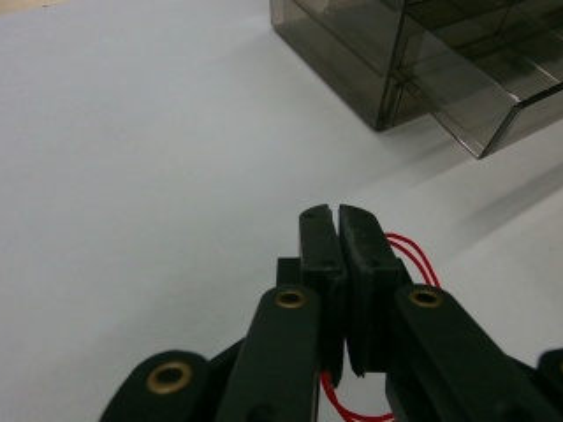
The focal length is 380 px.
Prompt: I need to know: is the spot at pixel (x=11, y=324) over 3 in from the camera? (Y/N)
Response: Y.

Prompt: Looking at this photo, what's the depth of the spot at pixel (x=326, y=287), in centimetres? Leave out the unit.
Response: 7.7

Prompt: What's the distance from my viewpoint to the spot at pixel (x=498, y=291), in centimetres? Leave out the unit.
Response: 16.4

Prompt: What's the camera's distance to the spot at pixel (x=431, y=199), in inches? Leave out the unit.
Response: 7.7

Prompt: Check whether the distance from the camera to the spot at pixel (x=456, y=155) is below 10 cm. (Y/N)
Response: N.

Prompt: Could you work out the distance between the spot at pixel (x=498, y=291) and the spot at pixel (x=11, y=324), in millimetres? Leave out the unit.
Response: 206

